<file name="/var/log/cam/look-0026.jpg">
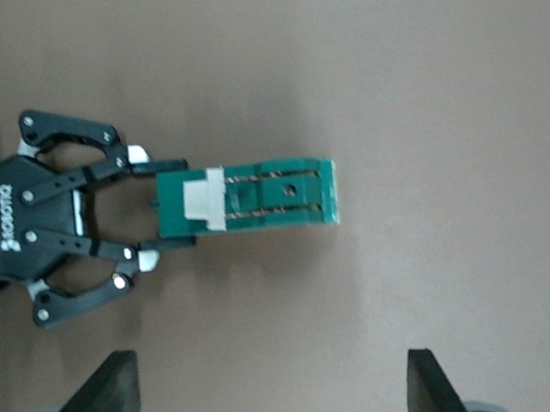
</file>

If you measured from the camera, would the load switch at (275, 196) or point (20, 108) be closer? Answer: the load switch at (275, 196)
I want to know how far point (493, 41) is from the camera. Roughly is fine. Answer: 32 cm
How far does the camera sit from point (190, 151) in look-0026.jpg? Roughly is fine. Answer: 34 cm
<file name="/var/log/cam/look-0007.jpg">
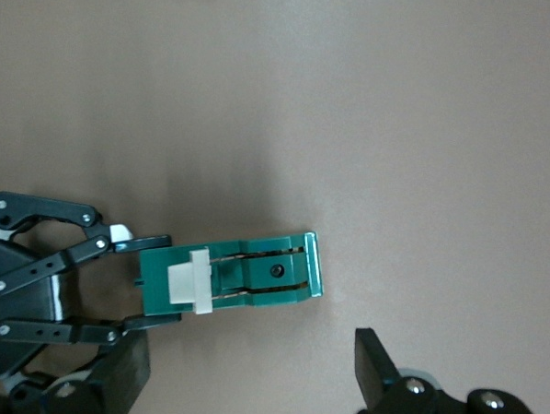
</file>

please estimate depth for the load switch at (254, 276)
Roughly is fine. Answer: 21 cm
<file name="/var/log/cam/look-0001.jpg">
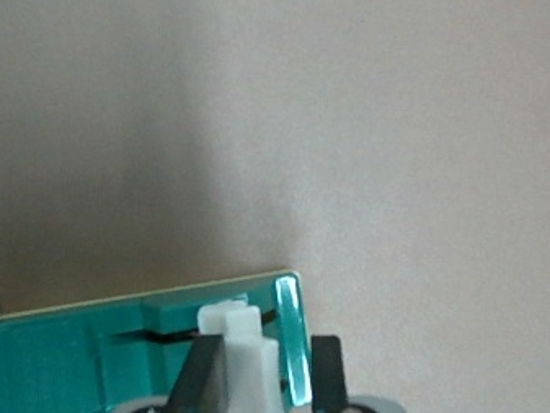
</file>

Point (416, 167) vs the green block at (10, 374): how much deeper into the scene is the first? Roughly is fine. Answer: 5 cm
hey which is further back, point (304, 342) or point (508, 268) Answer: point (508, 268)
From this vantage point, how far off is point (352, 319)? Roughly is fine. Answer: 24 cm
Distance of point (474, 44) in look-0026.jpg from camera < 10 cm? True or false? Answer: false
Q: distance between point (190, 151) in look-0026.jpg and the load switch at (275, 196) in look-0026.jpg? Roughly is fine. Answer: 9 cm
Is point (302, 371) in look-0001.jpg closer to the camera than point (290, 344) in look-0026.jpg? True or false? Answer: true
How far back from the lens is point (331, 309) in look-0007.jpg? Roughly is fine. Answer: 26 cm
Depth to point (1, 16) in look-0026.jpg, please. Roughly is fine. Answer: 36 cm
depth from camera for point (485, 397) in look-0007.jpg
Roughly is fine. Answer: 10 cm
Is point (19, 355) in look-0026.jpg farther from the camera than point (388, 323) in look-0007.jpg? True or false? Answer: true
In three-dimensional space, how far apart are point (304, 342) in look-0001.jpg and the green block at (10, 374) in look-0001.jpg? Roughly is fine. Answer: 9 cm
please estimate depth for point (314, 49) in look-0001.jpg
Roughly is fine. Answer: 24 cm
